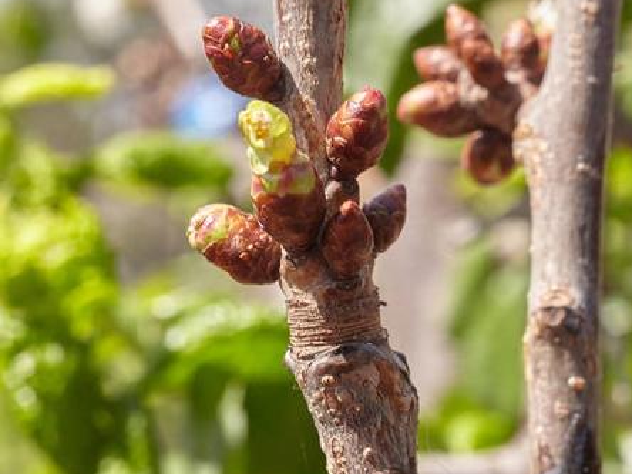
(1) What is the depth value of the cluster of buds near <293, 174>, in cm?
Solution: Depth: 25 cm.
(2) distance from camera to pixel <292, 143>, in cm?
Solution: About 25 cm from the camera.
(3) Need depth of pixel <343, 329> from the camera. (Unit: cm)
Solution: Roughly 26 cm.
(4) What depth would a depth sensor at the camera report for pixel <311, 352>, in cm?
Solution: Maybe 26 cm.
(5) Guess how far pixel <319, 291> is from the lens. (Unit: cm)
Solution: 26 cm from the camera.
